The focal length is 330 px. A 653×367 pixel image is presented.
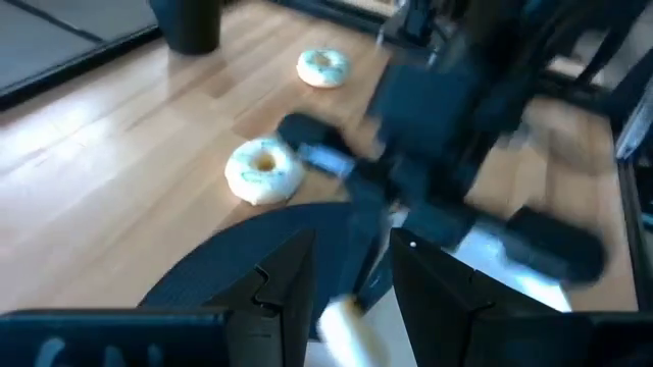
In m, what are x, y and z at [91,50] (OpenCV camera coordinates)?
(-0.348, -0.200, 0.477)

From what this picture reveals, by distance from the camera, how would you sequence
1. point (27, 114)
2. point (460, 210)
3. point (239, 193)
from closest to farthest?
point (460, 210), point (239, 193), point (27, 114)

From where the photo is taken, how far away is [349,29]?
2.177 feet

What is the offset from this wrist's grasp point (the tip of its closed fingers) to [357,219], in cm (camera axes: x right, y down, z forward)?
(0.7, 0.1, 9.3)

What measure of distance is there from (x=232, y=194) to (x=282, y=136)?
16.6 centimetres

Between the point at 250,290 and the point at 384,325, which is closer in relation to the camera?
the point at 250,290

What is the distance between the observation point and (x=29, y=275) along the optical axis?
281mm

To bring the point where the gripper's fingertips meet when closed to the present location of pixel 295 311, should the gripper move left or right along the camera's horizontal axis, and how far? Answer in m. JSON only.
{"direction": "left", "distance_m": 0.017}

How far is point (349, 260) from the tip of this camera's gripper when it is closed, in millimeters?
93

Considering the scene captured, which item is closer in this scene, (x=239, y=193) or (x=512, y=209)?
(x=239, y=193)

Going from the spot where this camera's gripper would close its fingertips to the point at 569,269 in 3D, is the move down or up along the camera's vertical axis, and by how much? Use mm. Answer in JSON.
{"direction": "down", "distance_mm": 20}

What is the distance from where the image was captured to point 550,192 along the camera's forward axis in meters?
0.43

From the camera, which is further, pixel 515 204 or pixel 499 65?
pixel 515 204

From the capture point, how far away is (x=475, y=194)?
1.342 feet

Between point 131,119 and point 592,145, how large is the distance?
67.5 centimetres

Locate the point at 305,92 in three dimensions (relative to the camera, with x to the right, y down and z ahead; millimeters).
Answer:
(-36, -144, 503)

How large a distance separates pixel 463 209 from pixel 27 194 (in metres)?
0.41

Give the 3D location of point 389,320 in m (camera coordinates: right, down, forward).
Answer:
(0.052, 0.116, 0.287)

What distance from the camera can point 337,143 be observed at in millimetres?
218

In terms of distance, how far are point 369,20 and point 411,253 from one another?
2.229 feet

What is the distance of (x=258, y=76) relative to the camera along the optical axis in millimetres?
516

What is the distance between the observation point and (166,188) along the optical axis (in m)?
0.36

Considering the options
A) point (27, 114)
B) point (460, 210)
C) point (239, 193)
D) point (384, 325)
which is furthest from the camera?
point (27, 114)

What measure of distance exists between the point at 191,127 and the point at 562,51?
39.2 cm

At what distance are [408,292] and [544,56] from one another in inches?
5.69

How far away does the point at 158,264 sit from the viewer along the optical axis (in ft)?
0.99

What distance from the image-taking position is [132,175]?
14.26 inches
